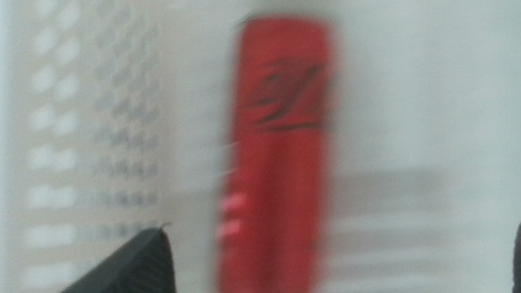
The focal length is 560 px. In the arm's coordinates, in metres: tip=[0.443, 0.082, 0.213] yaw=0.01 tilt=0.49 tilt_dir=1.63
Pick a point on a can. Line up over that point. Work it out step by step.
Can: pixel (280, 152)
Going straight down, the gripper lands at: (346, 222)
Gap right in the picture: about -0.028 m
Gap up in the picture: about 0.035 m
Picture right, in the arm's axes = (cos(yaw), sin(yaw)) = (cos(0.01), sin(0.01)) = (1.000, 0.010)
Picture up, in the arm's axes = (-sin(yaw), cos(yaw)) = (-0.010, 1.000)
Move = gap right * picture right + gap up * picture up = -0.028 * (1.000, 0.010) + 0.035 * (-0.010, 1.000) = (-0.028, 0.035) m
New position = tip + move = (0.443, 0.082) + (-0.028, 0.035) = (0.415, 0.117) m
Length of the move = sqrt((-0.028)^2 + 0.035^2) = 0.045 m
Lined up to begin with (within 0.02 m)? 0.045 >= 0.02, so no
